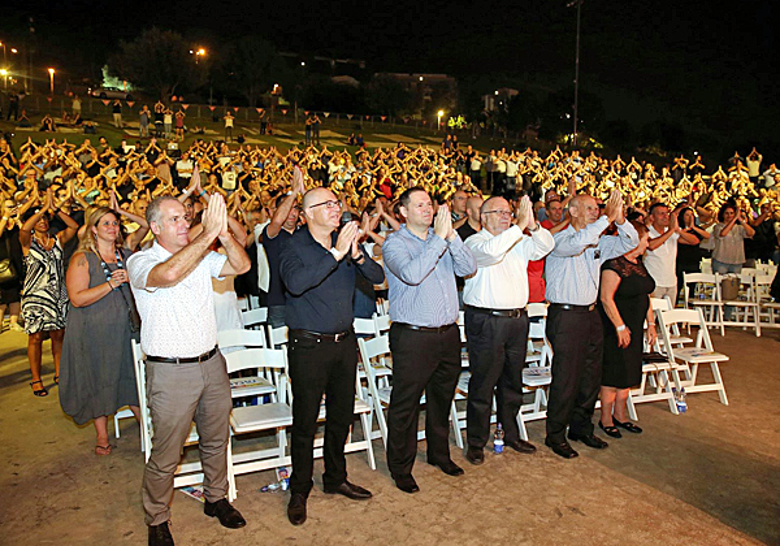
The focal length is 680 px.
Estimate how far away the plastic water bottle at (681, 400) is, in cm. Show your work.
Endpoints: (680, 388), (682, 413)
Real size ≈ 23.6 cm
Size in pixels = √((682 − 680)² + (413 − 388)²) = 25 px
Depth = focal length × real size ÷ size in pixels = 680 × 23.6 ÷ 25 = 641.9 cm
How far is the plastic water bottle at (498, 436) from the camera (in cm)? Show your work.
Endpoints: (498, 422), (498, 454)
Real size ≈ 24.6 cm
Size in pixels = 454 − 422 = 32 px
Depth = focal length × real size ÷ size in pixels = 680 × 24.6 ÷ 32 = 522.8 cm
